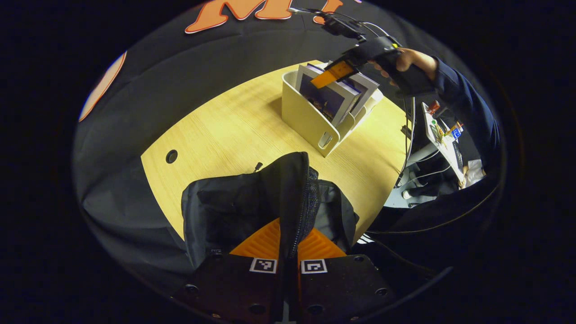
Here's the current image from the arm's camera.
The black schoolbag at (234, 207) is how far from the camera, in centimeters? Looks like 34.4 cm.
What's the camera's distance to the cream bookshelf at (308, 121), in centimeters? The depth is 39.7 cm.
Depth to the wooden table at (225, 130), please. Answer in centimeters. Roughly 47.1 cm.
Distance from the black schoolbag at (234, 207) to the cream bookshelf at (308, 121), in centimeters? My estimate is 33.8 cm.
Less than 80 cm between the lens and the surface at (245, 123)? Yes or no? yes
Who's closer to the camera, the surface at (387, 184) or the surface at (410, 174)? That would be the surface at (387, 184).
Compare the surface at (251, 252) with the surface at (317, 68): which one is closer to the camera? The surface at (251, 252), I think.
